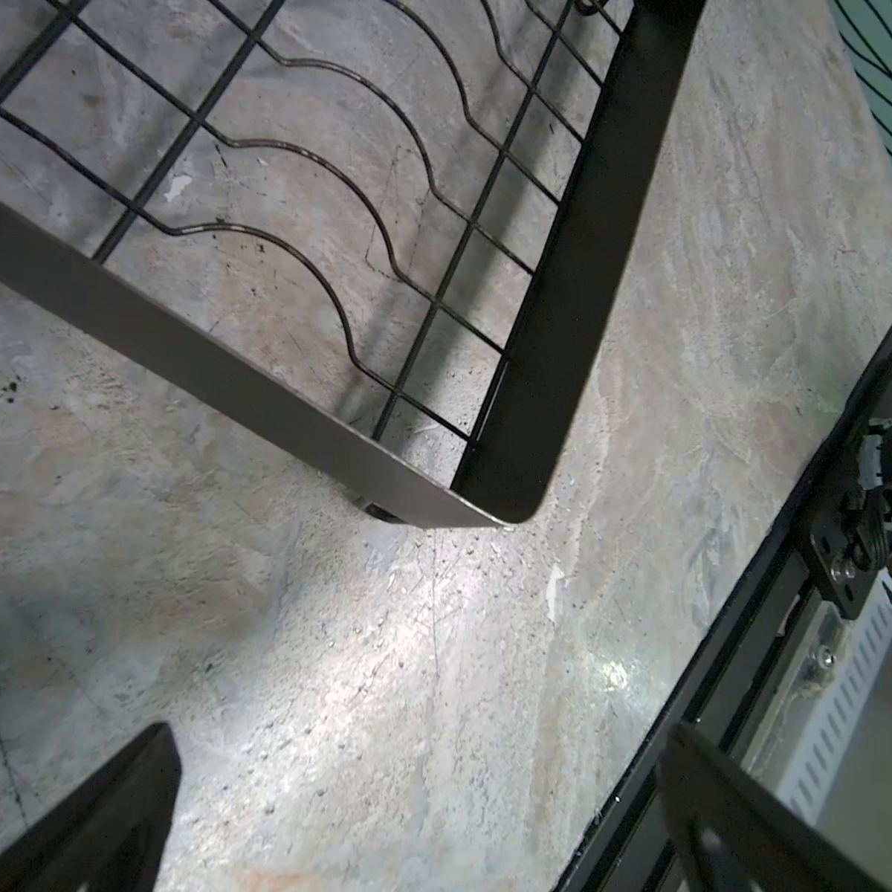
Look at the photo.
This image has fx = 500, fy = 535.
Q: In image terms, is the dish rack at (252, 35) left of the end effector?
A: Yes.
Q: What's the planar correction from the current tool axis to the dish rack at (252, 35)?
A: 2.3 in left, 5.2 in up.
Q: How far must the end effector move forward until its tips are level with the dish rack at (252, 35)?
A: Roughly 6.0 in.
